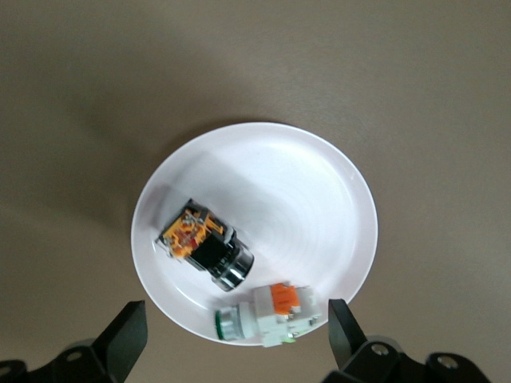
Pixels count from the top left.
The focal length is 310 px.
### to point at the plate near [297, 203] how must the gripper move in left right and up down
(in centimeters) No need to be exact. Spell it out.
Right: four centimetres, up: four centimetres.

### Tell me how much farther the gripper must advance to line up with the plate. (in centimeters) No need to be exact. Spell it out.
Eight centimetres.

